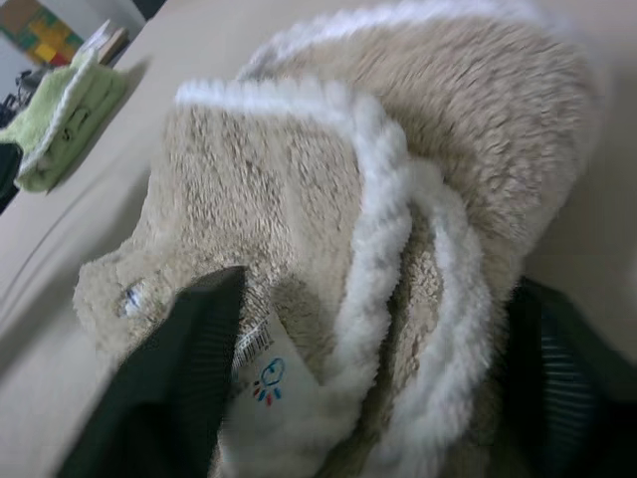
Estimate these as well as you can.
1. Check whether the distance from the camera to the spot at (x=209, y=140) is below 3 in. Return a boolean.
false
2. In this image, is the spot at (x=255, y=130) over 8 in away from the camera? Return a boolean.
false
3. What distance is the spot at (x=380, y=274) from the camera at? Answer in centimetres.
7.1 cm
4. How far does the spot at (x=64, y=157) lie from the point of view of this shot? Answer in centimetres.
41.6 cm
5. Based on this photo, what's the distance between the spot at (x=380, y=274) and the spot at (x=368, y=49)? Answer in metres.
0.066 m
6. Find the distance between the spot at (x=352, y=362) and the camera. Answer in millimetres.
71 mm
